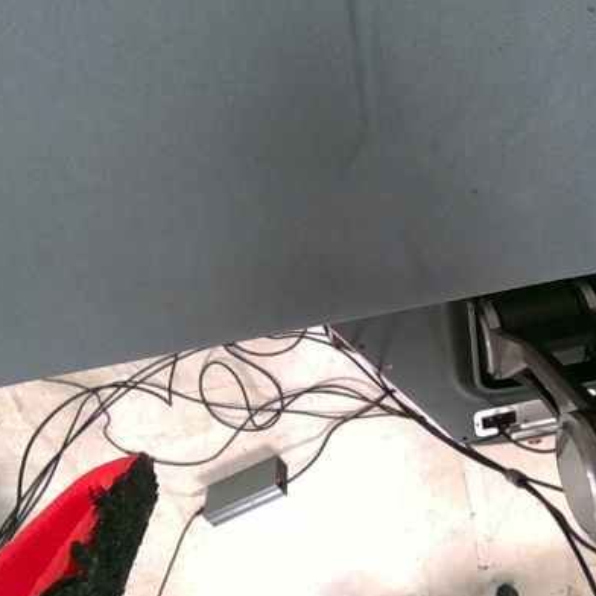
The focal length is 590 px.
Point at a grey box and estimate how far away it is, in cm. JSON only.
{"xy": [259, 484], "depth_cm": 141.4}
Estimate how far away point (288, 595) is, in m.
1.73
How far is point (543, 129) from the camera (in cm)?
19.3
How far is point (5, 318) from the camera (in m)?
0.21
